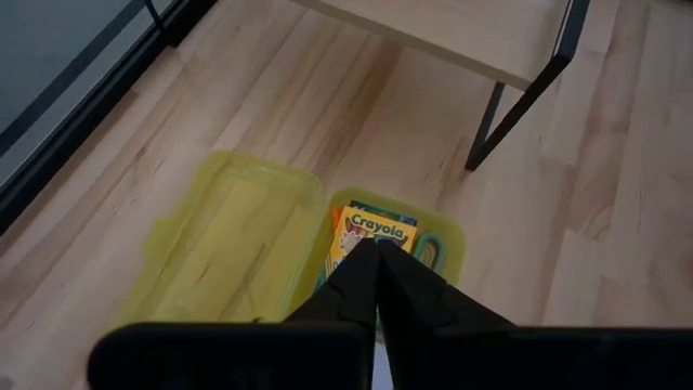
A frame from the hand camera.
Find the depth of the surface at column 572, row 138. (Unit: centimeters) 42.4 centimetres
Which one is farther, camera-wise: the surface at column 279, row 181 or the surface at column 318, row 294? the surface at column 279, row 181
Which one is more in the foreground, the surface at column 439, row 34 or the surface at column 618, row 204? the surface at column 439, row 34
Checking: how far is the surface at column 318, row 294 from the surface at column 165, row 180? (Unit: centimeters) 35.8 centimetres
